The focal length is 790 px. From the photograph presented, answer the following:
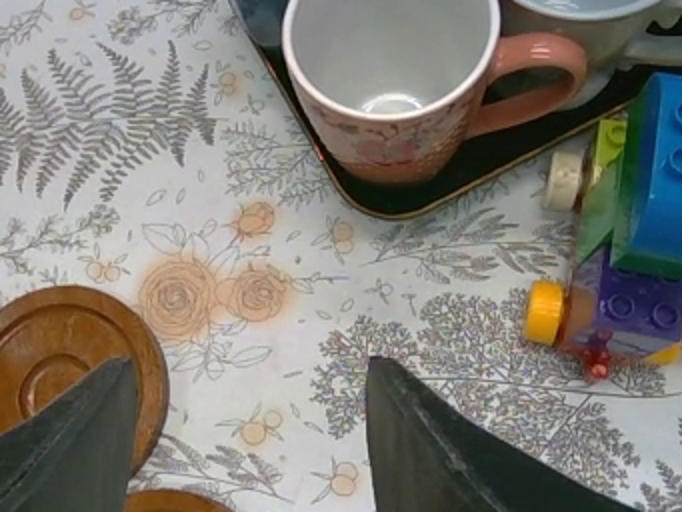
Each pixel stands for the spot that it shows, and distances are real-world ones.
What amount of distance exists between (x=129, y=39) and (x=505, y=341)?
0.863 ft

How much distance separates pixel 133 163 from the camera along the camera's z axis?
0.413 metres

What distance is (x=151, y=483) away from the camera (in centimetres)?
36.0

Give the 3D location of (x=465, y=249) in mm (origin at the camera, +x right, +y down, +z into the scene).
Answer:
(58, -3, 382)

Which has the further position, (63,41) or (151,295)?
(63,41)

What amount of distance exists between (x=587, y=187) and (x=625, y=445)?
112 millimetres

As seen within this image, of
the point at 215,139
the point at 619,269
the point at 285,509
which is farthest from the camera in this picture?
the point at 215,139

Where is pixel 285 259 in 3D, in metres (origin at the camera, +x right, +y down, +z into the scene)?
(-0.028, 0.002, 0.389)

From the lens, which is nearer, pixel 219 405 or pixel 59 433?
pixel 59 433

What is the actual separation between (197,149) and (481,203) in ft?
0.486

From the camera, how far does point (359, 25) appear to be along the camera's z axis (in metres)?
0.332

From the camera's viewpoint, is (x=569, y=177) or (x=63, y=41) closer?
(x=569, y=177)

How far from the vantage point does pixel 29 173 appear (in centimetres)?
41.7

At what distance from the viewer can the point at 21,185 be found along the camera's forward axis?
16.37 inches

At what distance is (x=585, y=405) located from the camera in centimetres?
35.5

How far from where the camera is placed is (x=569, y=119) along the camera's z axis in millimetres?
381

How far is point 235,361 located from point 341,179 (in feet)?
0.330

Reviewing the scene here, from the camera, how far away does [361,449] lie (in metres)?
0.357

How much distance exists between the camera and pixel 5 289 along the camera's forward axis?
1.304 ft

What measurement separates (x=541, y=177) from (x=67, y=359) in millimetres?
247

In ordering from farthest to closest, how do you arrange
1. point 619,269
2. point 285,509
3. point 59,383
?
point 59,383
point 285,509
point 619,269

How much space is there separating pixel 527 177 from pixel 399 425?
11.59 inches

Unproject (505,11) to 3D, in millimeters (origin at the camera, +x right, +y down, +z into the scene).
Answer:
(62, -94, 313)
